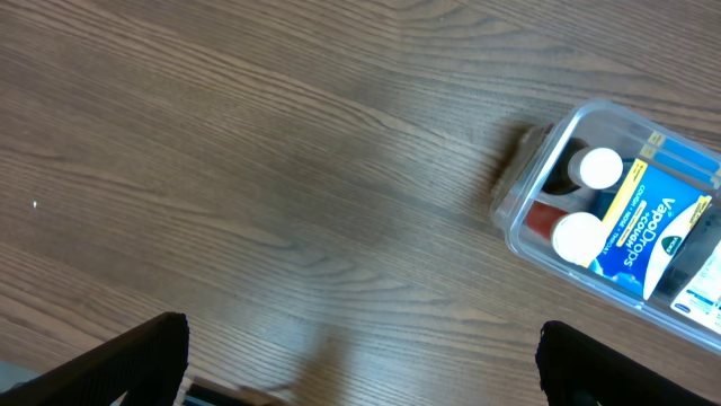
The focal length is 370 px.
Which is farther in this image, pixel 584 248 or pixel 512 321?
pixel 512 321

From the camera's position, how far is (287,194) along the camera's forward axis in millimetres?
390

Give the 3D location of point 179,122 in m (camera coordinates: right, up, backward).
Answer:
(-0.192, 0.086, -0.384)

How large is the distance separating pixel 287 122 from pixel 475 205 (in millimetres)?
214

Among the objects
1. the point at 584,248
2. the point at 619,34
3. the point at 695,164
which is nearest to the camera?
the point at 584,248

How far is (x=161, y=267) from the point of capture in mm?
409

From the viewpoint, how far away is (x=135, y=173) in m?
0.39

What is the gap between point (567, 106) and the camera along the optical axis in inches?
14.29

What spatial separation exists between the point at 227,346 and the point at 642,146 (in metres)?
0.46

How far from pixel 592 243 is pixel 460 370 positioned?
23.7 centimetres

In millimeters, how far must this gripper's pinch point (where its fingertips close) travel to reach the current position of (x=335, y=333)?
335

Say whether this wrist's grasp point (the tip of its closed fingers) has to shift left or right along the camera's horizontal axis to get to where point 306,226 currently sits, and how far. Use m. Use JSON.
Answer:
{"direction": "left", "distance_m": 0.058}

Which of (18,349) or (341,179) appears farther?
(18,349)

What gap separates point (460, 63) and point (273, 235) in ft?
0.86

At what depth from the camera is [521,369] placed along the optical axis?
407 millimetres

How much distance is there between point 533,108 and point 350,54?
0.19 metres

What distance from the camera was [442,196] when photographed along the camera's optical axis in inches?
15.06

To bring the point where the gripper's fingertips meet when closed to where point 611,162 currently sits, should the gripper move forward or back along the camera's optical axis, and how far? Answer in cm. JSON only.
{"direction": "forward", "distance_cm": 16.1}

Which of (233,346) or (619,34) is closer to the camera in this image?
(619,34)

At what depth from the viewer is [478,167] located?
376 millimetres

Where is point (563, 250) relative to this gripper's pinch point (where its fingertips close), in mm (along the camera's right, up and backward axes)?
(137, 2, -149)

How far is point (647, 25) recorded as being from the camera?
349 millimetres

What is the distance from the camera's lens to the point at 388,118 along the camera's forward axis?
37.3cm

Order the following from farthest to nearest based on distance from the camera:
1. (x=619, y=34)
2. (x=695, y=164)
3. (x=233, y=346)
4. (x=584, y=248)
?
1. (x=233, y=346)
2. (x=619, y=34)
3. (x=695, y=164)
4. (x=584, y=248)

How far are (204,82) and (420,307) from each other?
0.33 m

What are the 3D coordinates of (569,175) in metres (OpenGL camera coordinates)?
(0.159, 0.022, -0.280)

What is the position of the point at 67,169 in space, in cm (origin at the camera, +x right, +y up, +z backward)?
(-32.4, 3.8, -39.8)
